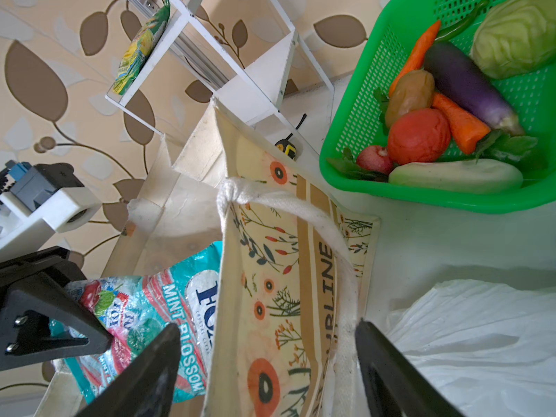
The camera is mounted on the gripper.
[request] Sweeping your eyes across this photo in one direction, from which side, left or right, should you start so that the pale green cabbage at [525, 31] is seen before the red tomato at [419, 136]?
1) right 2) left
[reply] 1
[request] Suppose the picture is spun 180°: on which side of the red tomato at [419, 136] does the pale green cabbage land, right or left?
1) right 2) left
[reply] 2
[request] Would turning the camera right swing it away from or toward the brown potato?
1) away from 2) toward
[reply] 2
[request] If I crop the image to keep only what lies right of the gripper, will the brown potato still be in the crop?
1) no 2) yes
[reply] 2
